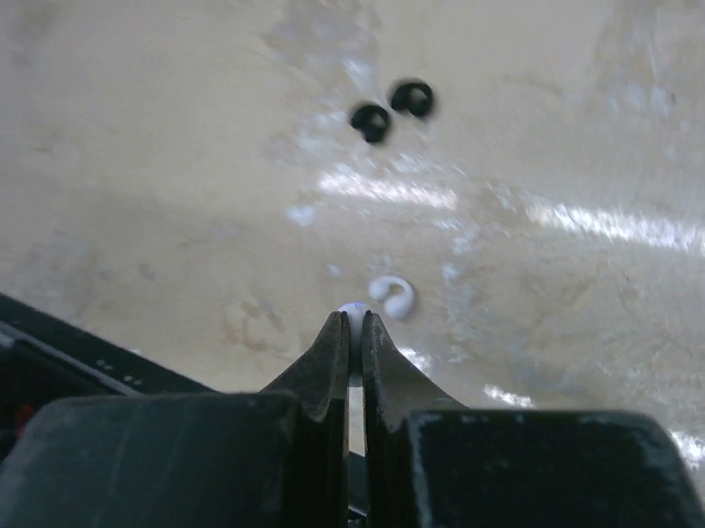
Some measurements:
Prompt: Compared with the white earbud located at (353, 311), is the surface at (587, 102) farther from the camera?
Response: Yes.

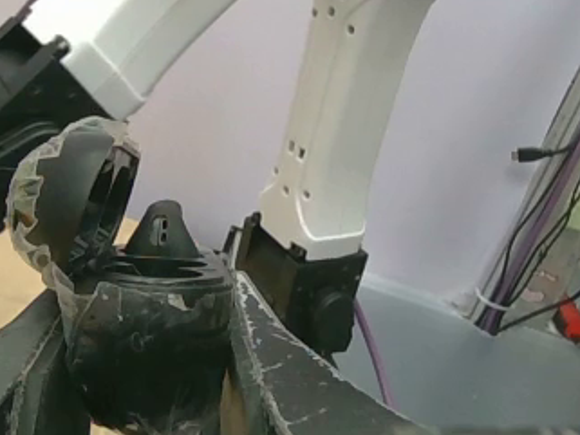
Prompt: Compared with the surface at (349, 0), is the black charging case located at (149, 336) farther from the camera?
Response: No.

